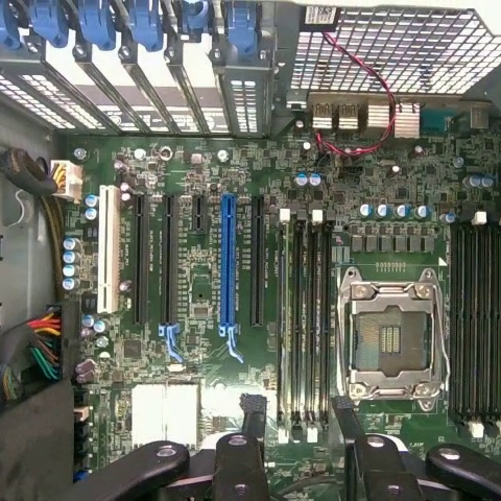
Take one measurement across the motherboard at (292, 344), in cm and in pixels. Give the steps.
True span ≈ 24.7 cm
Endpoints: (285, 135), (298, 478)
Span in the image = √((298 − 285)² + (478 − 135)²) = 343 px
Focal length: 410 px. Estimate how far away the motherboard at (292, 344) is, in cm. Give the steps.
Depth = focal length × true span ÷ span in the image = 410 × 24.7 ÷ 343 = 29.5 cm
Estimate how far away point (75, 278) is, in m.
0.29
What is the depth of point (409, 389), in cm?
29.5
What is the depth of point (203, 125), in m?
0.27
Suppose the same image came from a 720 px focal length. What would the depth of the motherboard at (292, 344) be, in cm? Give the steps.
Depth = focal length × true span ÷ span in the image = 720 × 24.7 ÷ 343 = 51.8 cm
